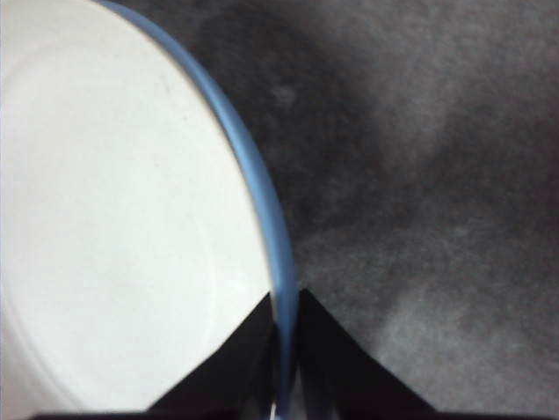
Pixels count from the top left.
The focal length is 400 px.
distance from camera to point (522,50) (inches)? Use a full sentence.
The estimated depth of point (522,50) from the camera is 4.0 inches.

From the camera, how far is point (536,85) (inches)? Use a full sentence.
Point (536,85) sits 4.0 inches from the camera.

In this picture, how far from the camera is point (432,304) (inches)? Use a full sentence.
The distance between the lens and point (432,304) is 4.9 inches.

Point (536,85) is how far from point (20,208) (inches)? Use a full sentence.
Measured in 3D, the distance from point (20,208) to point (536,85) is 8.2 inches.

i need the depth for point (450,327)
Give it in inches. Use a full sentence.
The depth at point (450,327) is 4.8 inches.

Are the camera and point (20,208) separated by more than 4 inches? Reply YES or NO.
YES

